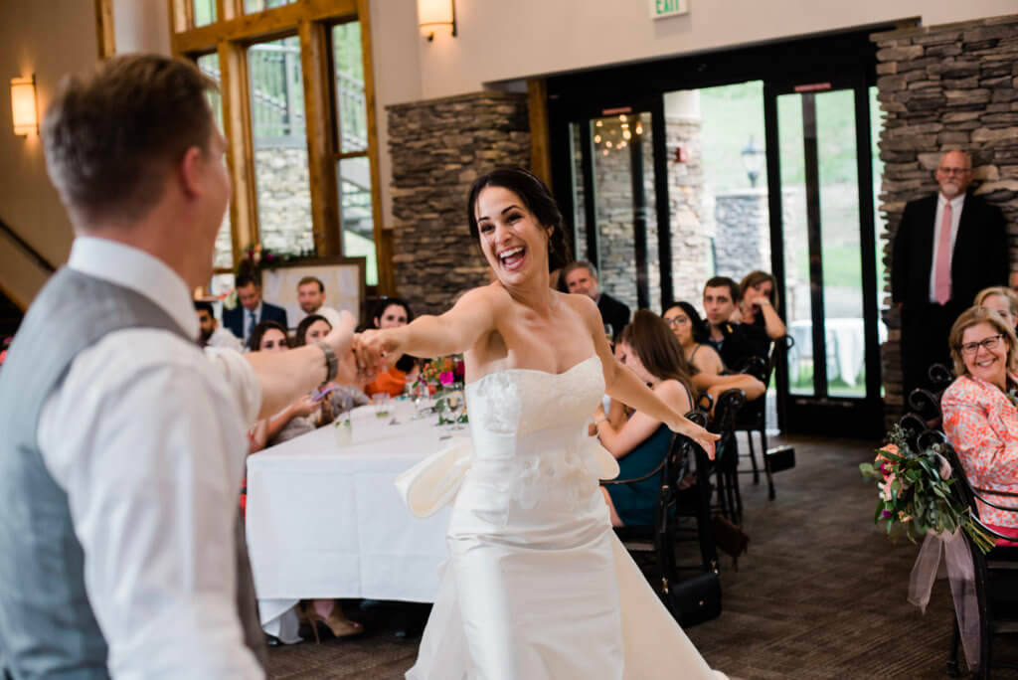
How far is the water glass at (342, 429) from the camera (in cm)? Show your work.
Endpoints: (342, 414), (345, 446)
Actual size ≈ 13.4 cm
Apparent size = sqrt((345 - 342)^2 + (446 - 414)^2) = 32 px
Focal length ≈ 1060 px
Distance = focal length * actual size / apparent size = 1060 * 13.4 / 32 = 443.9 cm
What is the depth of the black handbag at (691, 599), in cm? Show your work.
Endpoints: (695, 572), (695, 625)
Actual size ≈ 22.0 cm
Apparent size = 625 - 572 = 53 px
Distance = focal length * actual size / apparent size = 1060 * 22.0 / 53 = 440.0 cm
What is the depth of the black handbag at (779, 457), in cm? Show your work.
Endpoints: (765, 455), (795, 455)
Actual size ≈ 19.9 cm
Apparent size = 795 - 765 = 30 px
Distance = focal length * actual size / apparent size = 1060 * 19.9 / 30 = 703.1 cm
